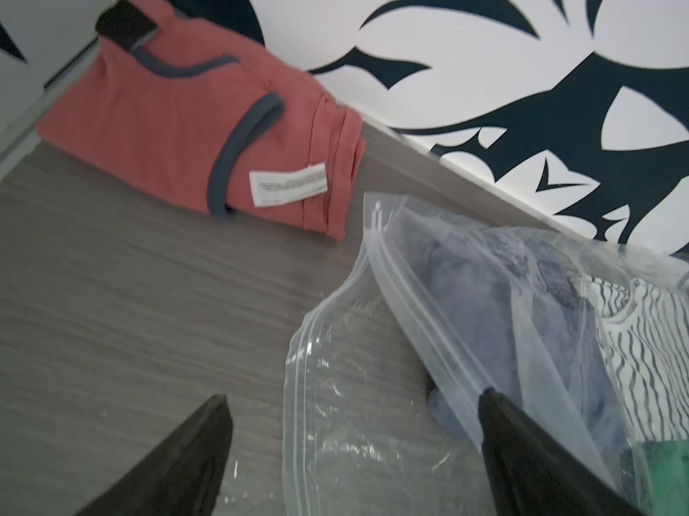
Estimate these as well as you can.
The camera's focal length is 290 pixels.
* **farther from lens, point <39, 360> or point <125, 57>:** point <125, 57>
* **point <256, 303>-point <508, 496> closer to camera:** point <508, 496>
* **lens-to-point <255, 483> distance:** 22.7 cm
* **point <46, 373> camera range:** 20.6 cm
